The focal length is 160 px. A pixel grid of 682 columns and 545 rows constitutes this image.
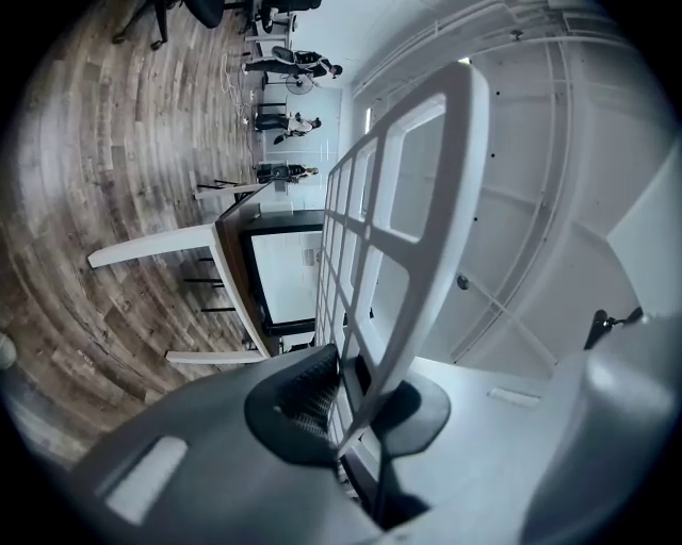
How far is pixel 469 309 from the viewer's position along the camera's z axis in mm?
1940

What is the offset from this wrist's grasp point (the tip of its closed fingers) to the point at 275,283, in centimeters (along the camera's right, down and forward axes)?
(-27.1, 0.5, 48.7)

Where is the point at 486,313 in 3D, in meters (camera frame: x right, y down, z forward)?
(1.983, 0.620, 1.735)

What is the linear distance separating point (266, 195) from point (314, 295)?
0.713 m

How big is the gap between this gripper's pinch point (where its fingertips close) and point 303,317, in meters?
0.582

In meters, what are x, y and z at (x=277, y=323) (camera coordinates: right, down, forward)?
(-0.269, 0.225, 0.617)

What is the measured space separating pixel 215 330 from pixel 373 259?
5.937 ft

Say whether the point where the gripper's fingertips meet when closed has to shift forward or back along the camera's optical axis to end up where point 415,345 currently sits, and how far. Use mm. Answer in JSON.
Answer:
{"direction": "back", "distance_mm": 60}

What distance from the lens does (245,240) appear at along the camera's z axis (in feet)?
1.467

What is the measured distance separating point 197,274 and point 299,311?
116.5cm

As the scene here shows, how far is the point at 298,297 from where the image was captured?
735 mm

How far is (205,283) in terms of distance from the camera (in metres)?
1.197

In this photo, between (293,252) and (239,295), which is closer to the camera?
(239,295)

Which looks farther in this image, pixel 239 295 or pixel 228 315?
pixel 228 315

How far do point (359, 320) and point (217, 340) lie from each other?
1.822m

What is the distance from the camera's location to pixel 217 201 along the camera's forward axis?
1.518 metres

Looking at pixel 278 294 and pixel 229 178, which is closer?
pixel 278 294

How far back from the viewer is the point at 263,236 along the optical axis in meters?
0.455

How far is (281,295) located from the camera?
2.100 feet

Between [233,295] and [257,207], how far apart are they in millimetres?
443

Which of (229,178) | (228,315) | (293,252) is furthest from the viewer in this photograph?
(229,178)

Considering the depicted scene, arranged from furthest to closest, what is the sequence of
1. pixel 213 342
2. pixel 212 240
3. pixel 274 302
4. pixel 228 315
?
pixel 228 315 > pixel 213 342 > pixel 274 302 > pixel 212 240

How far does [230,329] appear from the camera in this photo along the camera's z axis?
1555 mm

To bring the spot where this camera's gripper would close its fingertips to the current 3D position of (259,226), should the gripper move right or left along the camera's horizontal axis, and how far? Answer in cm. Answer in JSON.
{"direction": "left", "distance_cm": 27.9}

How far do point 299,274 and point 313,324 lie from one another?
0.257 metres

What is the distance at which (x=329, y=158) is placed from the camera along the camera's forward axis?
3806mm

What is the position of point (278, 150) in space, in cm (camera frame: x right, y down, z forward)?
(-166.1, -307.6, 344.5)
